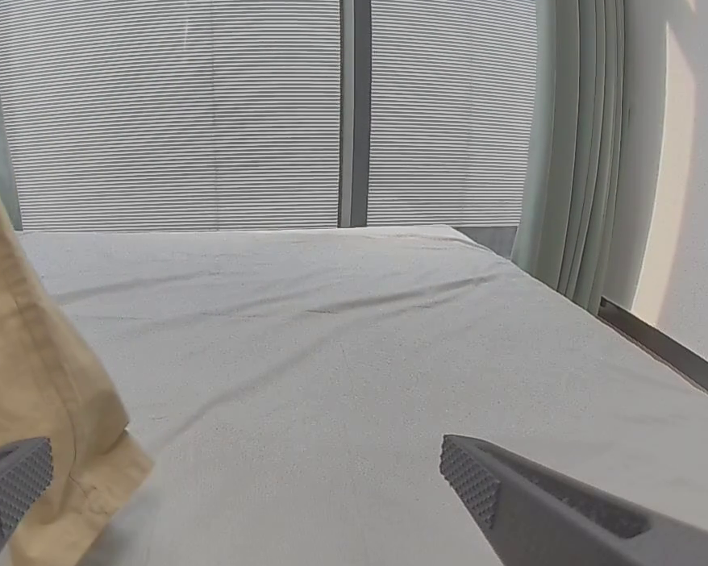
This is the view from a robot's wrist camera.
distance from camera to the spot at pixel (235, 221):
154.0 cm.
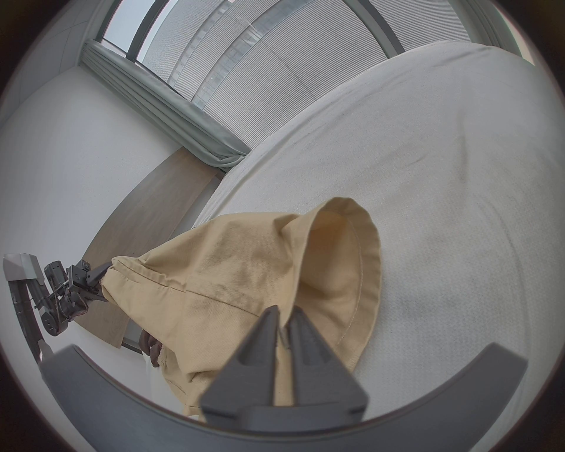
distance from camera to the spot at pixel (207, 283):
10.8 cm.
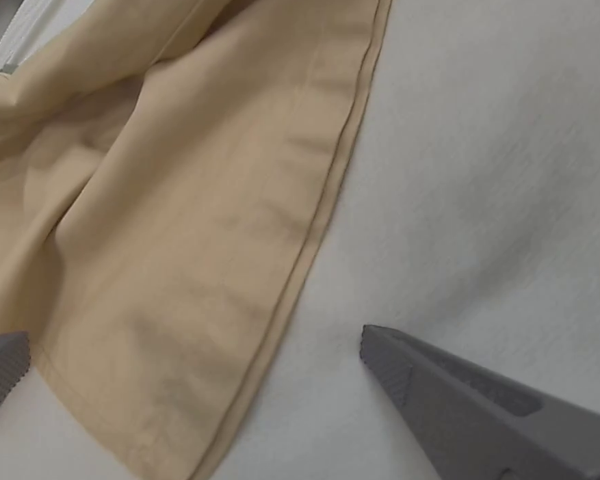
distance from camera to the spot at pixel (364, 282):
9.5 cm.
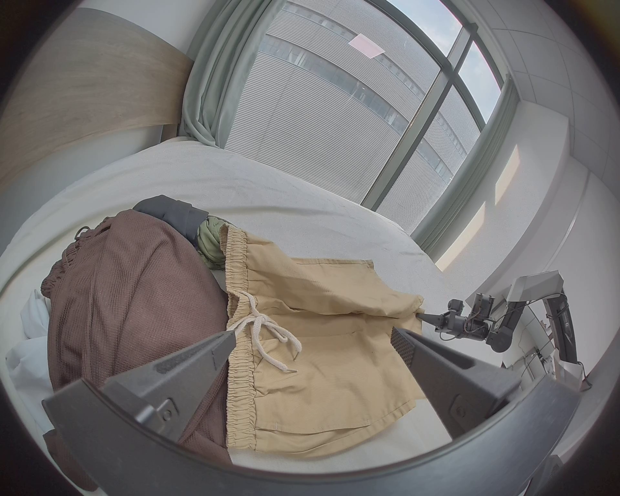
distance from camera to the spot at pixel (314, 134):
107.3 cm.
